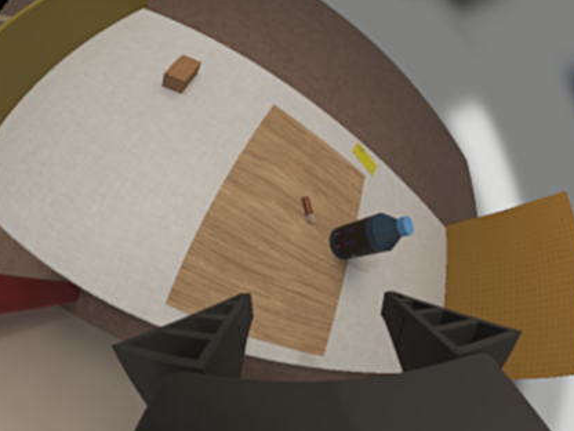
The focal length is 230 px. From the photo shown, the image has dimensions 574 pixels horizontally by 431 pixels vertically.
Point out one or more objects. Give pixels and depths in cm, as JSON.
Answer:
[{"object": "bottle", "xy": [369, 235], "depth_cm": 34.0}, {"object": "box", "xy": [181, 73], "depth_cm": 31.7}, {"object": "plug", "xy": [308, 209], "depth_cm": 40.1}, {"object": "card", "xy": [364, 159], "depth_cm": 55.7}]

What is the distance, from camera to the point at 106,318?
0.703 m

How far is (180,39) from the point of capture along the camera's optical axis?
1.212 feet

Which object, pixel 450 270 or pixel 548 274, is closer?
pixel 548 274

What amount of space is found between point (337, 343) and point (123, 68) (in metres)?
0.639

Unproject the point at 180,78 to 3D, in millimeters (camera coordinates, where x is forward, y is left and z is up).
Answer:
(314, 180, 228)

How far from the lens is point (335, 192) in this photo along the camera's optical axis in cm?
46.4

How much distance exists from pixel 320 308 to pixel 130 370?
0.355 m

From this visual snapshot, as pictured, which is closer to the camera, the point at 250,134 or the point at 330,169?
the point at 250,134

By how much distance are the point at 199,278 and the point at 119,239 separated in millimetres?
121

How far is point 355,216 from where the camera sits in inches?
18.74

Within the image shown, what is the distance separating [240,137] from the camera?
0.385 m

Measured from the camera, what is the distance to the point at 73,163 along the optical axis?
229 mm

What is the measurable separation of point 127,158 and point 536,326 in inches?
38.13

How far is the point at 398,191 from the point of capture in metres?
0.606

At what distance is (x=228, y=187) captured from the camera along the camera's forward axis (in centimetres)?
34.7

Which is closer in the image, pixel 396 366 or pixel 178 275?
pixel 178 275

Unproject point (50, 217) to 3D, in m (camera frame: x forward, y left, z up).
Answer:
(0.197, 0.318, 0.004)
